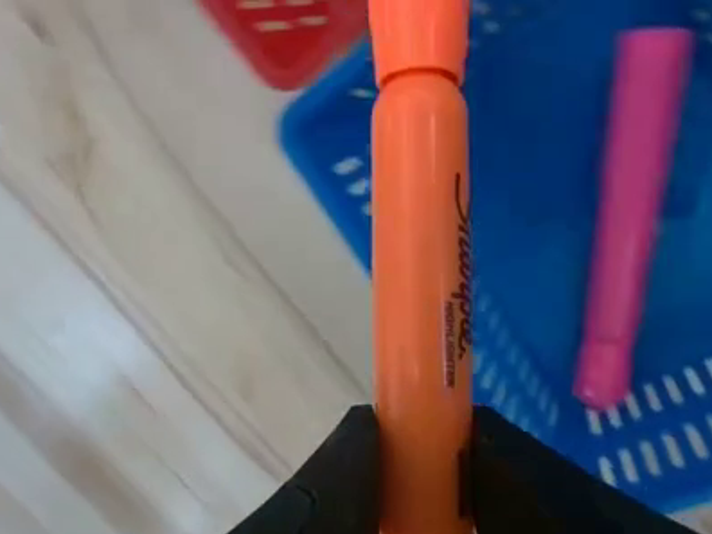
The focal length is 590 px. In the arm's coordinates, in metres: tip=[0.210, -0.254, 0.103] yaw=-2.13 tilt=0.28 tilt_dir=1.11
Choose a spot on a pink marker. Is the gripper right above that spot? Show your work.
Pink marker: at (655, 51)
Going straight down, the gripper lands at: (423, 426)
Error right in the picture: about 0.042 m
Error up in the picture: about 0.068 m
Picture right, in the arm's axes = (cos(yaw), sin(yaw)) = (cos(-2.13), sin(-2.13)) = (-0.531, -0.848)
Picture up, in the arm's axes = (-sin(yaw), cos(yaw)) = (0.848, -0.531)
Move = error right * picture right + error up * picture up = 0.042 * (-0.531, -0.848) + 0.068 * (0.848, -0.531) = (0.035, -0.072) m
New position = tip + move = (0.210, -0.254) + (0.035, -0.072) = (0.245, -0.326) m
Distance to move = sqrt(0.035^2 + (-0.072)^2) = 0.080 m
Lined up (within 0.02 m)? 0.080 >= 0.02, so no
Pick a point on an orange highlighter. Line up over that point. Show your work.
Orange highlighter: at (423, 270)
Going straight down, the gripper lands at: (423, 426)
Error right in the picture: about 0.000 m
Error up in the picture: about 0.032 m
Picture right, in the arm's axes = (cos(yaw), sin(yaw)) = (cos(-2.13), sin(-2.13)) = (-0.531, -0.848)
Picture up, in the arm's axes = (-sin(yaw), cos(yaw)) = (0.848, -0.531)
Move = error right * picture right + error up * picture up = 0.000 * (-0.531, -0.848) + 0.032 * (0.848, -0.531) = (0.027, -0.017) m
New position = tip + move = (0.210, -0.254) + (0.027, -0.017) = (0.237, -0.271) m
Distance to move = sqrt(0.027^2 + (-0.017)^2) = 0.032 m
Already lined up (within 0.02 m)? 0.032 >= 0.02, so no
